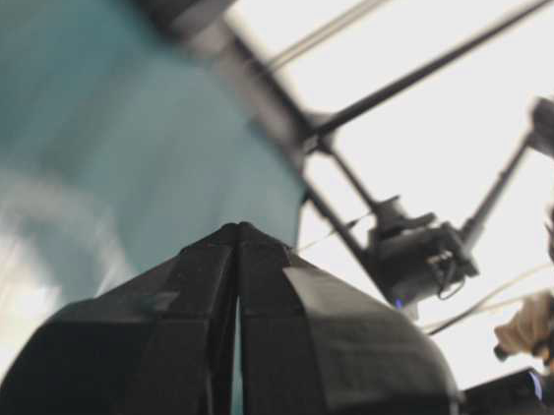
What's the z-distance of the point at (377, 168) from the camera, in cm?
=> 151.5
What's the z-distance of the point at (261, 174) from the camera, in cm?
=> 73.0
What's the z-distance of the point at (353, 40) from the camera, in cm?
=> 136.0
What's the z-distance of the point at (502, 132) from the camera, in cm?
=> 143.1
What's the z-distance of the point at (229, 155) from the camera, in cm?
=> 68.1
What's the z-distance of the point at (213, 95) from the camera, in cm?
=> 70.5
